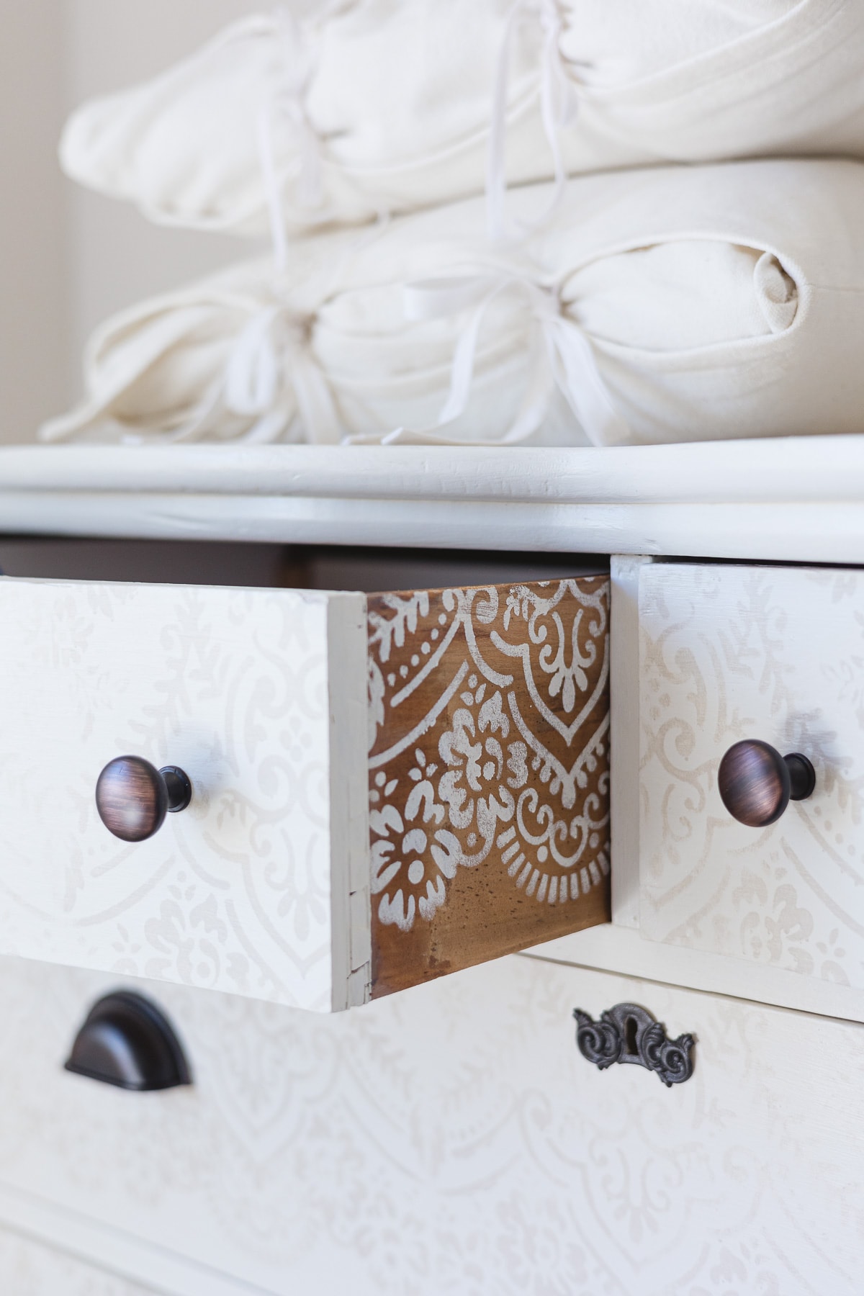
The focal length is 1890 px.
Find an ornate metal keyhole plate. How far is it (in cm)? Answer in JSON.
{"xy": [633, 1042], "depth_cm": 74.5}
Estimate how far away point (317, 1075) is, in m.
0.837
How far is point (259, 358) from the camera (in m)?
0.965
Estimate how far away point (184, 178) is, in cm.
107.7
